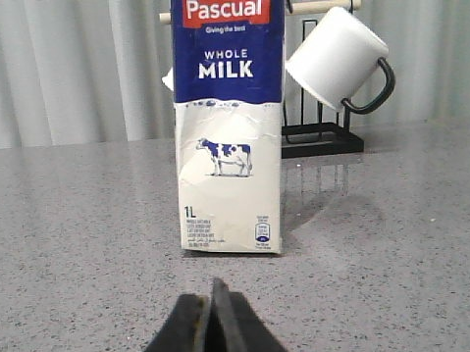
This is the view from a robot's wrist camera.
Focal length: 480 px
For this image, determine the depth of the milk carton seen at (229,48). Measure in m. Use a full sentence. The depth of the milk carton seen at (229,48) is 0.307 metres.
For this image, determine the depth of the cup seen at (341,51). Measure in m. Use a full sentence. The depth of the cup seen at (341,51) is 0.532 metres.
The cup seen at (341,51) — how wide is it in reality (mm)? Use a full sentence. The real width of the cup seen at (341,51) is roughly 113 millimetres.
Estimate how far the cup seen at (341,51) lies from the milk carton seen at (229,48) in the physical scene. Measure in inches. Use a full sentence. Between the milk carton seen at (229,48) and the cup seen at (341,51), the distance is 10.7 inches.
